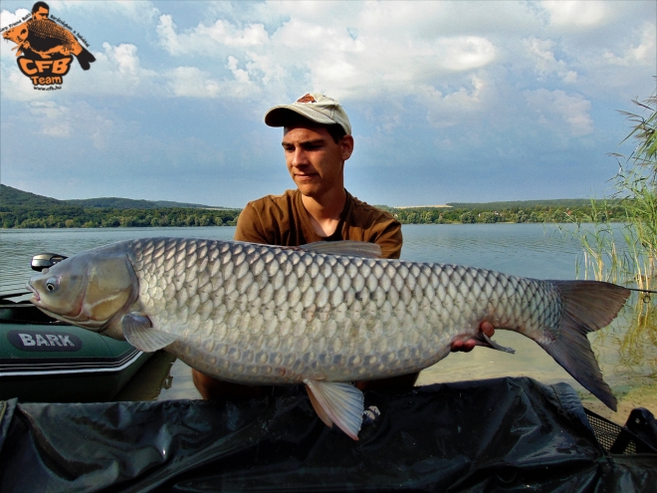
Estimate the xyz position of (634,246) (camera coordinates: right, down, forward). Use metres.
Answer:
(3.51, 0.00, 5.21)

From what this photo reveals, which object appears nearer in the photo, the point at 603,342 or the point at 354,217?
the point at 354,217

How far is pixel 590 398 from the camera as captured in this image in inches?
99.3

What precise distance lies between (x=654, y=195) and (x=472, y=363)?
11.8 feet

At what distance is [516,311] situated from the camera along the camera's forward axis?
151 centimetres

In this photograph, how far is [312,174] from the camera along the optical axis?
2.07 m

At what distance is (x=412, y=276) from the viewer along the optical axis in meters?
1.44

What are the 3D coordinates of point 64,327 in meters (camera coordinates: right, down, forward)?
(-1.46, 0.44, 2.50)

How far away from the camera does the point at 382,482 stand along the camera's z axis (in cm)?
127

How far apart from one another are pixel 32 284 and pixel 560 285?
1.71 m

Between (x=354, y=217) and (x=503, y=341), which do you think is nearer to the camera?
(x=354, y=217)

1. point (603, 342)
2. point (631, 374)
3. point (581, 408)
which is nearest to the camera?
point (581, 408)

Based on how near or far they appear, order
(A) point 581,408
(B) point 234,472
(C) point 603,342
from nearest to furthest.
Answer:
1. (B) point 234,472
2. (A) point 581,408
3. (C) point 603,342

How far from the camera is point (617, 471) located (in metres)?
1.30

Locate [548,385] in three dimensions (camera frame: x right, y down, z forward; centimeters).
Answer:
(82, 52, 169)

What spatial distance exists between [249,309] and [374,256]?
19.3 inches

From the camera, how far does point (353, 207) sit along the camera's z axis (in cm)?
232

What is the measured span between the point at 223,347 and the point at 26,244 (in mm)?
17793

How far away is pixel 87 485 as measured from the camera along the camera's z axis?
119cm

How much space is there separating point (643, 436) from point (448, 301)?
2.43 ft

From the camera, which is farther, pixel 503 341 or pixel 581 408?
pixel 503 341

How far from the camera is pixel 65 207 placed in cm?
2881

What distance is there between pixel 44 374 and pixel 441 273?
192cm
